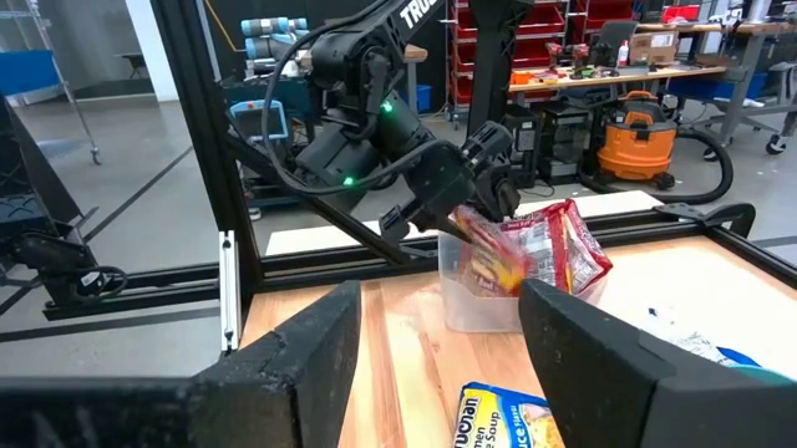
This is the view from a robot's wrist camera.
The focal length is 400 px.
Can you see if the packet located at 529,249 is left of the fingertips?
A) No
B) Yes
A) No
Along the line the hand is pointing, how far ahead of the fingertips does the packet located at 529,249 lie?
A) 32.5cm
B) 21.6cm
A) 32.5cm
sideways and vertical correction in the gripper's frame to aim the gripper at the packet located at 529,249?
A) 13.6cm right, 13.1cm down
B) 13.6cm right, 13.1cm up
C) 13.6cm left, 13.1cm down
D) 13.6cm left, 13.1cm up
A) 13.6cm right, 13.1cm down
